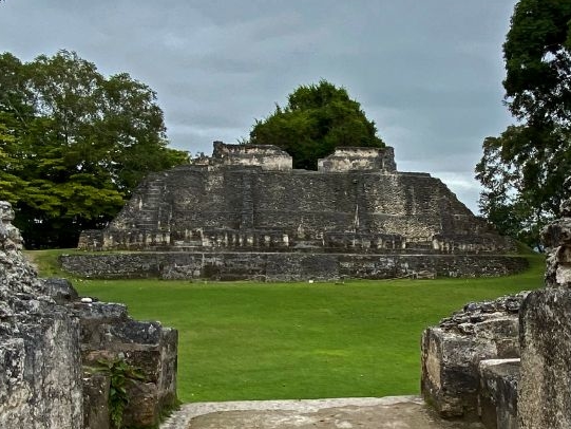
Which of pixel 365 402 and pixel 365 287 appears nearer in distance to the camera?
pixel 365 402

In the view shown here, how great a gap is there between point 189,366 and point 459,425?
392 cm

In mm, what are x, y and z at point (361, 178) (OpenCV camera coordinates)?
(3973, -1726, 32193)

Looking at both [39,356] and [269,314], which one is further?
[269,314]

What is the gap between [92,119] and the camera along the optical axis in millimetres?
37733

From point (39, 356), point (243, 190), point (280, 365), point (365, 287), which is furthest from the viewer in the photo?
point (243, 190)

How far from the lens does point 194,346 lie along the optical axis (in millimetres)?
9260

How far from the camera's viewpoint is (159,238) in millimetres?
27338

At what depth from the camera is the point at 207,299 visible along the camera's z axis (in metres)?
15.3

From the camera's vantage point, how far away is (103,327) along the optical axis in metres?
5.93

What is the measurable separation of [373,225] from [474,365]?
25.2 meters

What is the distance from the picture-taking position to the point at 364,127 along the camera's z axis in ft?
163

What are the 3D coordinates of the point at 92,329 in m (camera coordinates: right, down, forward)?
(-1.68, 1.06, 5.92)

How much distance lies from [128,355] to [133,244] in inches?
885

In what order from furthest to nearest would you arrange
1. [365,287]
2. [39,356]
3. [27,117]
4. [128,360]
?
[27,117] → [365,287] → [128,360] → [39,356]

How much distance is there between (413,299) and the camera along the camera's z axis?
49.0 feet

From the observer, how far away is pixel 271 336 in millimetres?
10102

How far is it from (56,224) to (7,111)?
20.9 ft

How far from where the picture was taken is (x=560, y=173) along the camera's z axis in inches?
655

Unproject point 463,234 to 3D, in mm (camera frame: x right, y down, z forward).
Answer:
(8434, 948, 28879)

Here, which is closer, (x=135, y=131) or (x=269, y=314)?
(x=269, y=314)

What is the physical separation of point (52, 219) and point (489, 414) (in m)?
32.3

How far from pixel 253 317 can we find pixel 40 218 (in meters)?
25.0
